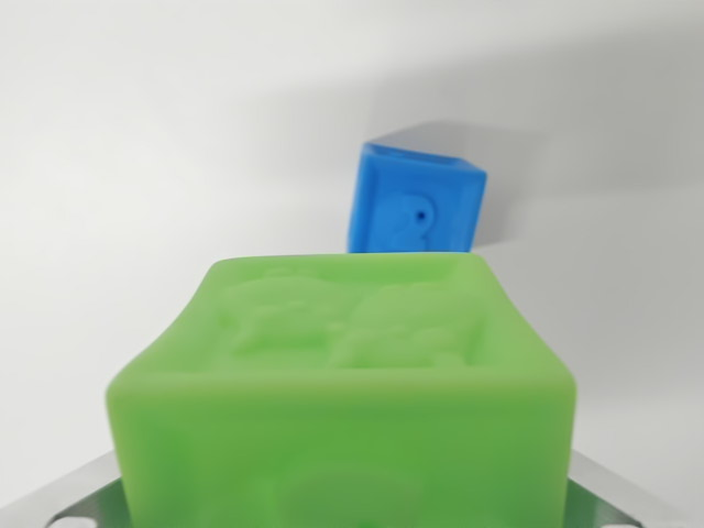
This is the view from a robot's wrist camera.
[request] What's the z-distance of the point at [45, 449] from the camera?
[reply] approx. 33.6 centimetres
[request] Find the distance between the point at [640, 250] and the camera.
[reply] approx. 30.0 centimetres
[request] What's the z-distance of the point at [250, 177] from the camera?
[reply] approx. 29.0 centimetres
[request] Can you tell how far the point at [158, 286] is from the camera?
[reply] approx. 30.7 centimetres
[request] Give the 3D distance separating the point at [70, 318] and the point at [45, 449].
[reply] approx. 8.9 centimetres
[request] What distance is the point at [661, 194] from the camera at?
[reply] approx. 29.1 centimetres
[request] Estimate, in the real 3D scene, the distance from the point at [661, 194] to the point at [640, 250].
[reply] approx. 3.1 centimetres
